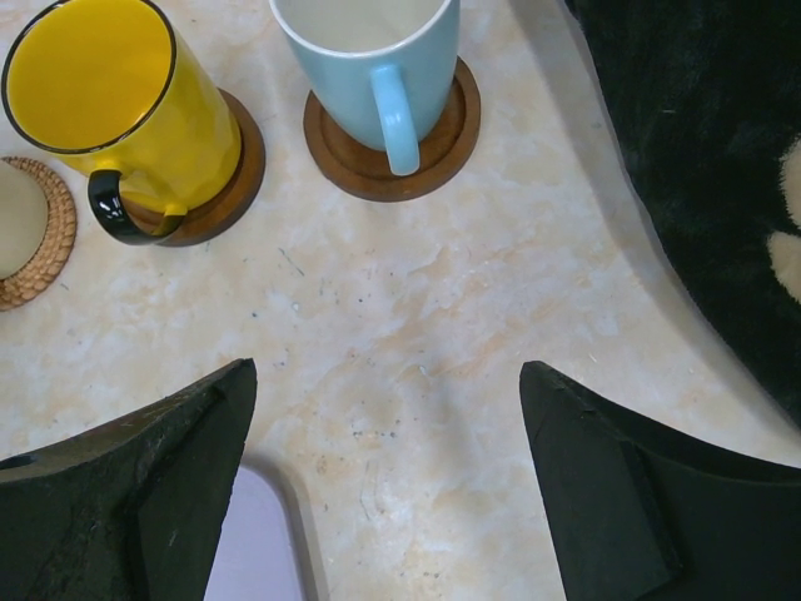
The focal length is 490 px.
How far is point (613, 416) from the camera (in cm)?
9.8
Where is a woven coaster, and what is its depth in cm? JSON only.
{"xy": [31, 281], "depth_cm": 31.1}
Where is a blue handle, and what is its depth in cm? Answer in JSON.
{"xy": [388, 82], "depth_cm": 19.7}
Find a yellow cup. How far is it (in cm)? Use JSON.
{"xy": [107, 88], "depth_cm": 27.5}
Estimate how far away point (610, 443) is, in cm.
8.8
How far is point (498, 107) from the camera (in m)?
0.302
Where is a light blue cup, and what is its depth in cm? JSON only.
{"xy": [377, 59], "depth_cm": 19.4}
